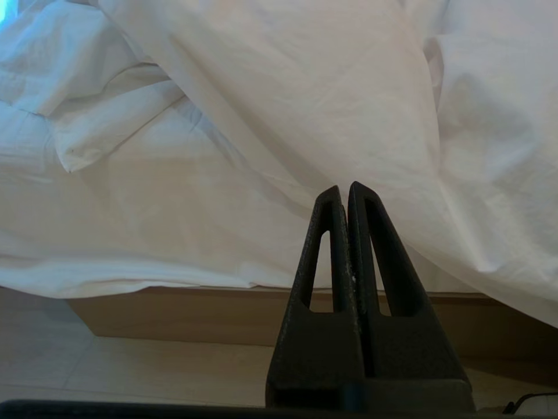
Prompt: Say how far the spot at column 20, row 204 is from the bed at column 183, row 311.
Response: 33.4 centimeters

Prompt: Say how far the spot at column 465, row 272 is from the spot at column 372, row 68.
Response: 20.7 centimeters

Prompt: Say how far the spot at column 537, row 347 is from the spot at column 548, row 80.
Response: 52.2 centimeters

